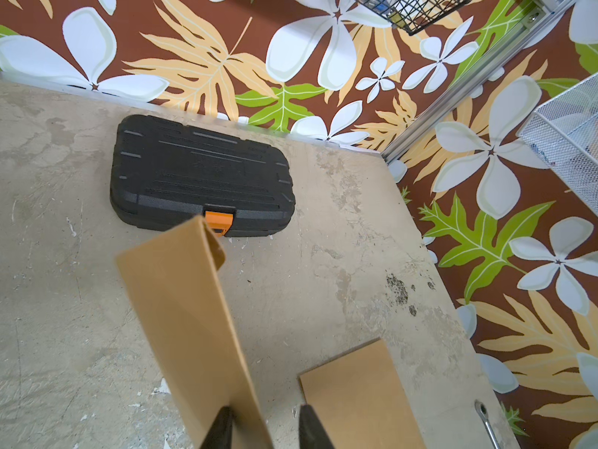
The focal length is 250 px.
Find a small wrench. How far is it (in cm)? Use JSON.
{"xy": [480, 406], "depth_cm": 42.5}
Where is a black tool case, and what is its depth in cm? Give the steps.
Position in the image: (186, 172)
Opposite edges: (112, 167), (292, 192)
Apparent span = sqrt((292 - 112)^2 + (192 - 167)^2) = 182 px
Physical span: about 23.0 cm
Depth = focal length * physical span / apparent span = 250 * 23.0 / 182 = 31.6 cm
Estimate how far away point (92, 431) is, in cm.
22.7
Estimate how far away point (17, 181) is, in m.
0.29
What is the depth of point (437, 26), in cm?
45.2
